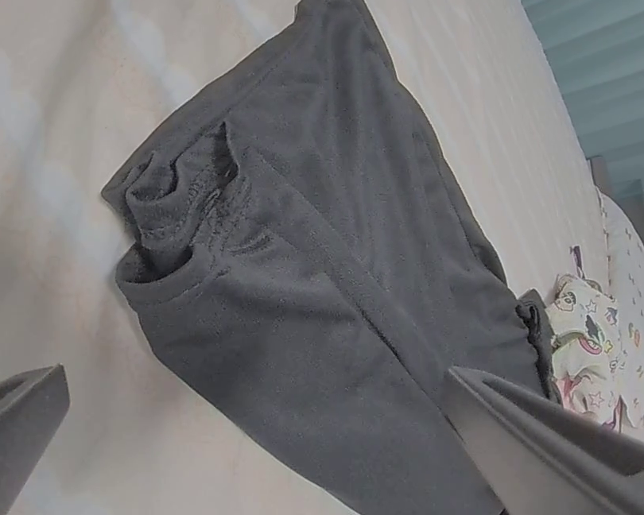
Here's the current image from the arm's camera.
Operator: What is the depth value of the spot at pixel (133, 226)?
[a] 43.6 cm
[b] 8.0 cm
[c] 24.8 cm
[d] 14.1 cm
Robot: [d] 14.1 cm
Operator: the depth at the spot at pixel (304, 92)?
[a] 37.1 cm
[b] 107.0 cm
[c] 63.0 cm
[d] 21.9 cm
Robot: [d] 21.9 cm
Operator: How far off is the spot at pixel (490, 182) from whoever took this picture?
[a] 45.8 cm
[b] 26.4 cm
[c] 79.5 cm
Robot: [a] 45.8 cm
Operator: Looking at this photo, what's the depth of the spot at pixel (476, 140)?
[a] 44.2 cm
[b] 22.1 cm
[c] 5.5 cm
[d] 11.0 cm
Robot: [a] 44.2 cm
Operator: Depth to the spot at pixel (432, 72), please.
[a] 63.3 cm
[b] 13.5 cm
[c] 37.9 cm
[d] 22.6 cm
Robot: [c] 37.9 cm
